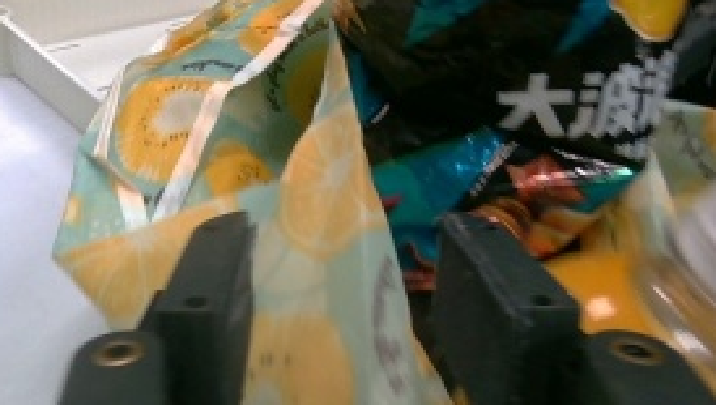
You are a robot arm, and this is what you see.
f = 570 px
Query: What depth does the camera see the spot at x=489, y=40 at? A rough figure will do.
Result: 7 in
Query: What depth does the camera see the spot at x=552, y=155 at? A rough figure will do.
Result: 7 in
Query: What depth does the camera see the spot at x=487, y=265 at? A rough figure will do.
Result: 3 in
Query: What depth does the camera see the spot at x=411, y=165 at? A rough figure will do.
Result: 8 in
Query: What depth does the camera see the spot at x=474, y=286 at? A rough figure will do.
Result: 3 in
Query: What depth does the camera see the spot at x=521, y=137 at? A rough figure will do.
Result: 7 in
